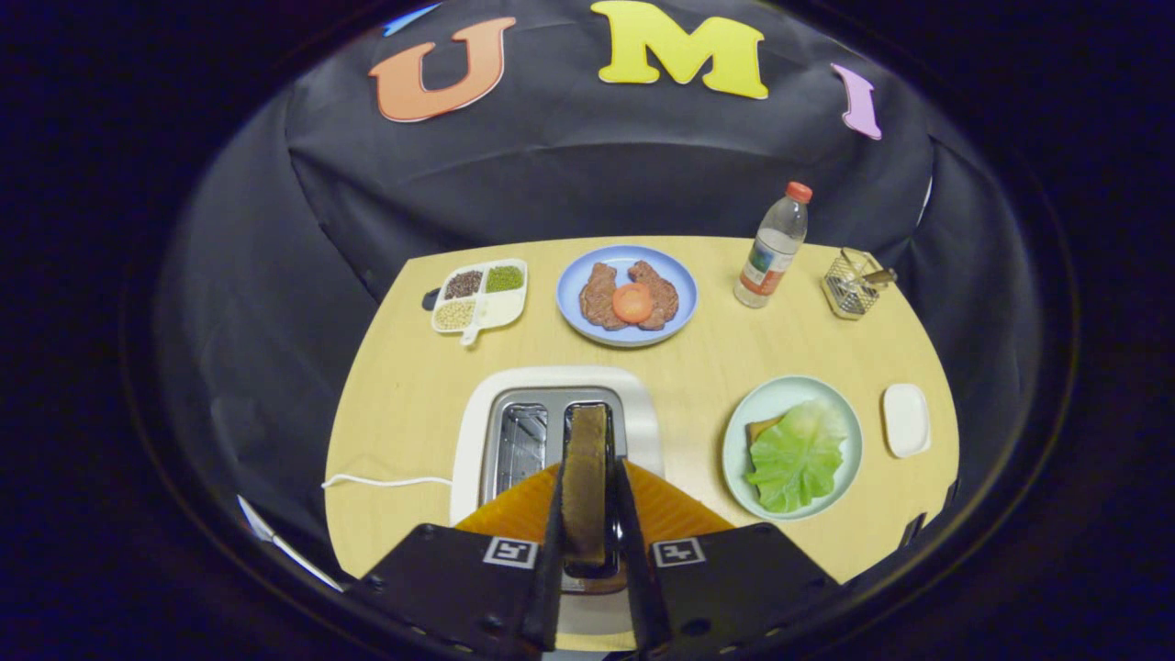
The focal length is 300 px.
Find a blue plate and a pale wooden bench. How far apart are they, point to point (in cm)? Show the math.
Blue plate: at (574, 275), depth ≈ 45.8 cm
Pale wooden bench: at (413, 386), depth ≈ 37.1 cm
Gap across the image ≈ 30.5 cm
Depth gap = 45.8 - 37.1 = 8.7 cm
Straight-line distance = √(gap across the image² + depth gap²) = √(30.5² + 8.7²) = 31.7 cm
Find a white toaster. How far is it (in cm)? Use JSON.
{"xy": [476, 414], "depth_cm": 16.0}
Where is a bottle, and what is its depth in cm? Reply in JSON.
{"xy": [772, 246], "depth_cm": 32.3}
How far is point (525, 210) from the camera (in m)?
0.586
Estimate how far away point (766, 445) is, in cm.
26.1
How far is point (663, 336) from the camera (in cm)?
36.7
